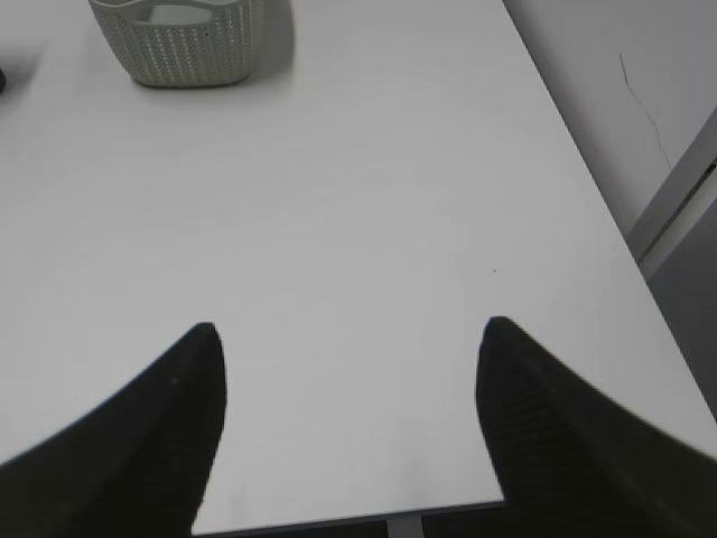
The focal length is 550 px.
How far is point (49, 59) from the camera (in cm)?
54.8
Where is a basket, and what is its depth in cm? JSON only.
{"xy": [173, 44], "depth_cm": 48.0}
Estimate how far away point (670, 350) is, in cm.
37.8
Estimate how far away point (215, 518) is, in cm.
30.4
